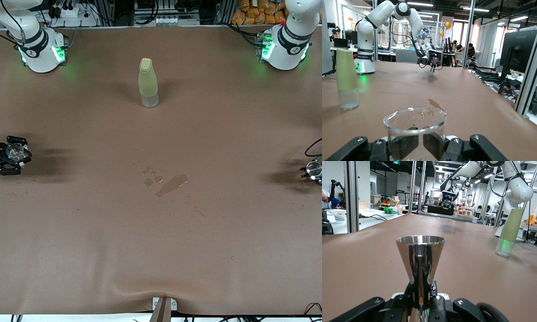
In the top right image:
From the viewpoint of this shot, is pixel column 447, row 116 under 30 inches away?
Yep.
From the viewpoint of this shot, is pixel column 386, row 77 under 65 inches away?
Yep.
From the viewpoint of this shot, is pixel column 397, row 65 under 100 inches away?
Yep.
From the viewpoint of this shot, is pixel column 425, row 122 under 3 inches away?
Nope.
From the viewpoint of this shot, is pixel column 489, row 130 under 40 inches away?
Yep.
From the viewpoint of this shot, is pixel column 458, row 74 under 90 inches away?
Yep.
